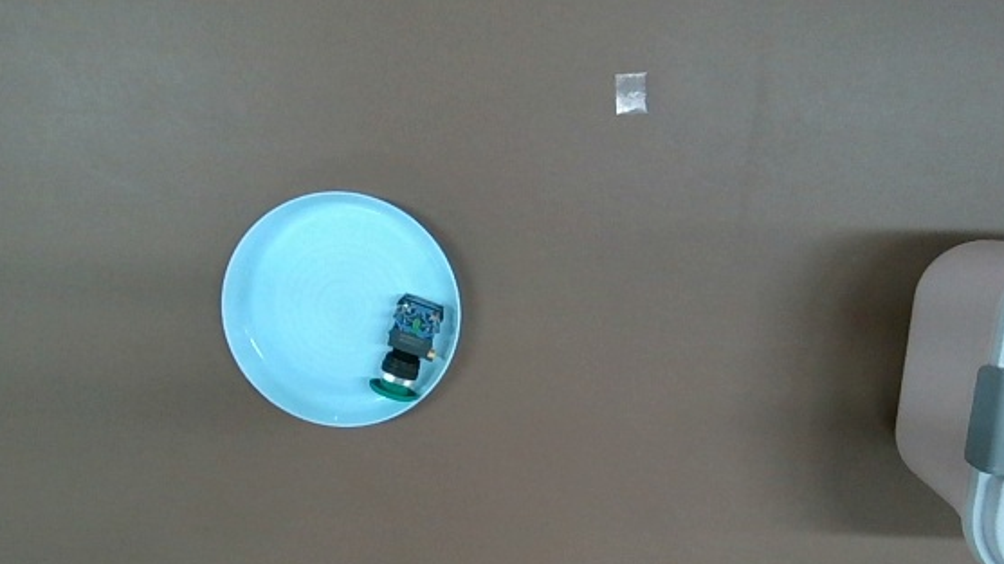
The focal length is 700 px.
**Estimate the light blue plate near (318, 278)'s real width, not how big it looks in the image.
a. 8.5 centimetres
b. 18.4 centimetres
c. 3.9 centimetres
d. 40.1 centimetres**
b

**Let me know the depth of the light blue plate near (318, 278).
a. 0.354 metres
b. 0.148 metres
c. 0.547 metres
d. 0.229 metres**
c

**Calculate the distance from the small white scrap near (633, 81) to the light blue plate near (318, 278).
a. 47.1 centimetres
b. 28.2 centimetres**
b

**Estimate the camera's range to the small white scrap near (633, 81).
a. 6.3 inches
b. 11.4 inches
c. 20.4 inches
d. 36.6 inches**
c

